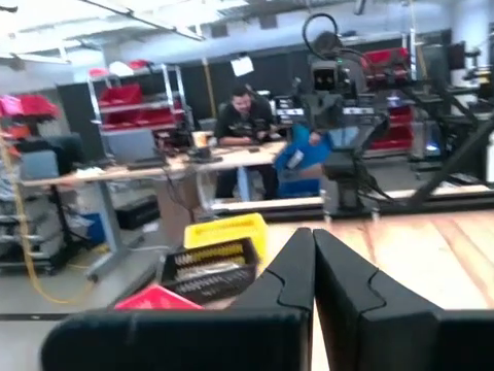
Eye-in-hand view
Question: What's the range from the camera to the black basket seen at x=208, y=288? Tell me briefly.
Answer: From the lens, the black basket seen at x=208, y=288 is about 49.5 centimetres away.

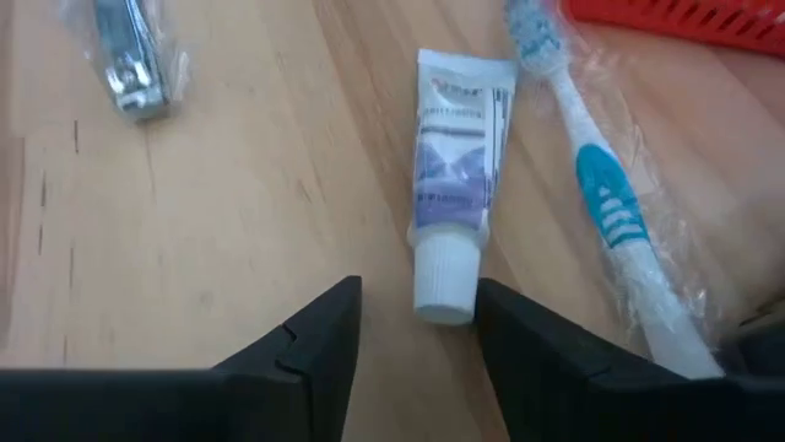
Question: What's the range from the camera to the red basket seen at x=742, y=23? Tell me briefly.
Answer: From the lens, the red basket seen at x=742, y=23 is about 14.4 centimetres away.

